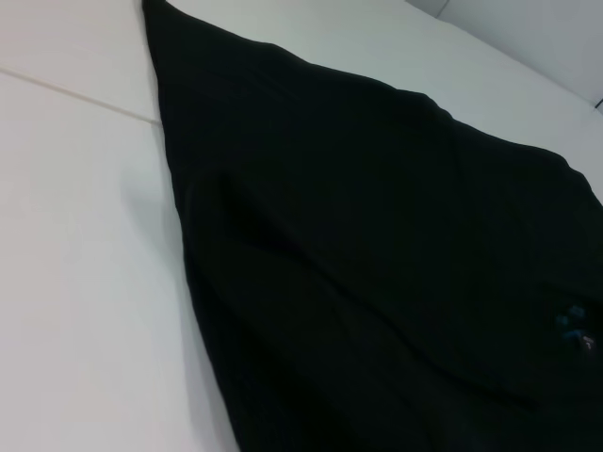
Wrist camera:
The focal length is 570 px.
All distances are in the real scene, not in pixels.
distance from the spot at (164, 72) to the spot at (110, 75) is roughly 38 mm
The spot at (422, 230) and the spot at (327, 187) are 71 mm apart.
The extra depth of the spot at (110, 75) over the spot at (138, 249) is 81 mm.
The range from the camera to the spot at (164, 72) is 345 mm.
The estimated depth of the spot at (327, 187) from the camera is 349 mm.
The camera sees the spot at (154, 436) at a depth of 183 mm.
